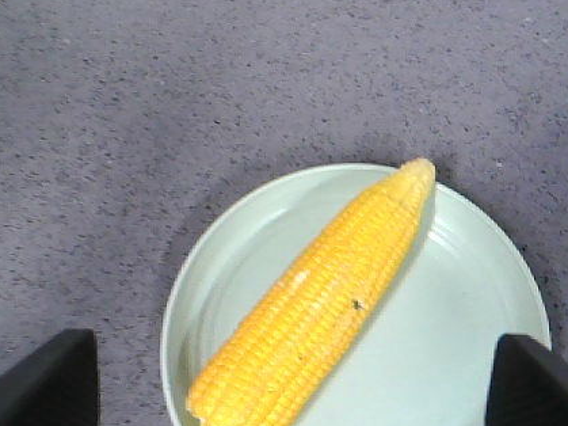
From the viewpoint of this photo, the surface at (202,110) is 436 mm away.
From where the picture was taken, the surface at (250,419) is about 311 mm away.
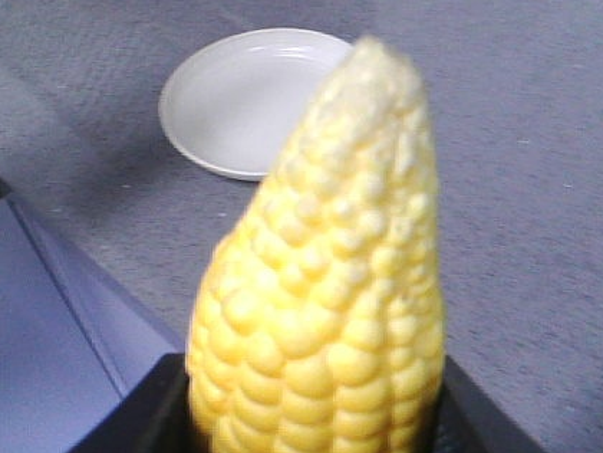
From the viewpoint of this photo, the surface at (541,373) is 471 mm away.
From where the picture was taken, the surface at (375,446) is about 98 mm away.
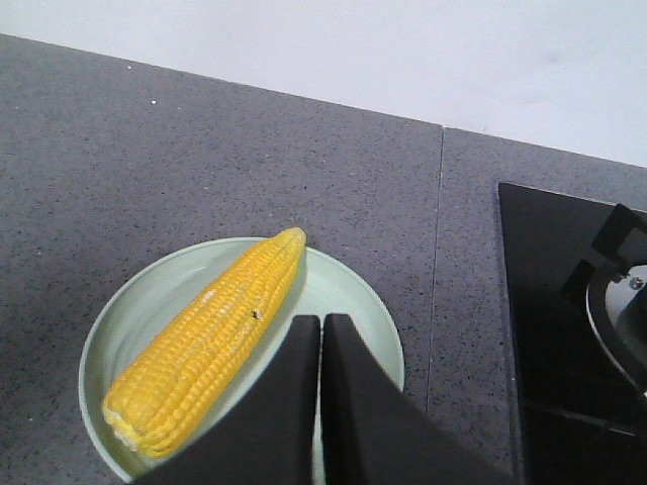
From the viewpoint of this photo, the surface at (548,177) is 545 mm away.
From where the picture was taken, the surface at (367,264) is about 418 mm away.
